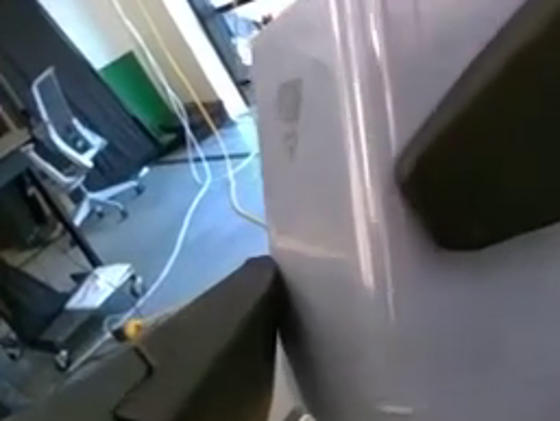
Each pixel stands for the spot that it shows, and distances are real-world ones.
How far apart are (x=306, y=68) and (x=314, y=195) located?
0.051 feet

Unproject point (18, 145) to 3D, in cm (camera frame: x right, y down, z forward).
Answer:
(-116.7, -29.9, 325.2)

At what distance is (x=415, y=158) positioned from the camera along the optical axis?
0.07 m

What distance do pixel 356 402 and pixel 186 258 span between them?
3647mm

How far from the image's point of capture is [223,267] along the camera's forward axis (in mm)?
3400

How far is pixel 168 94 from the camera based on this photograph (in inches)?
214.67

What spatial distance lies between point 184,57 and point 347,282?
17.821ft

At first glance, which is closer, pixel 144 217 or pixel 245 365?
pixel 245 365

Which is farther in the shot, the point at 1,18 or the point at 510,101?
the point at 1,18

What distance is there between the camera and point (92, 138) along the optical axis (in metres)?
5.12

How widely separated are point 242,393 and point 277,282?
2.1 cm

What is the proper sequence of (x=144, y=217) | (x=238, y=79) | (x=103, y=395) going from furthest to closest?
(x=238, y=79), (x=144, y=217), (x=103, y=395)

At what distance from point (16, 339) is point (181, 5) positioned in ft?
9.04

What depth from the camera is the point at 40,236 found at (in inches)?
163.15

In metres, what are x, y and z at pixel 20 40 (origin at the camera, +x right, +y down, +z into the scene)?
(-1.752, -1.161, 4.869)

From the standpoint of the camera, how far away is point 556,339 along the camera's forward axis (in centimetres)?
8.0

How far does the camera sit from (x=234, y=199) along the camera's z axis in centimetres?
408.2

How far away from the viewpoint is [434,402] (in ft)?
0.25

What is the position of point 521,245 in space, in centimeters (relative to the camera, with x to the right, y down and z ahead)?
(2.8, 0.4, 7.9)

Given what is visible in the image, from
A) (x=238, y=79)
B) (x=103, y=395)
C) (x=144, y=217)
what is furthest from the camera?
(x=238, y=79)

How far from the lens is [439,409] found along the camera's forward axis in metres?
0.08

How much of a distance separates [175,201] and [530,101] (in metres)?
4.61
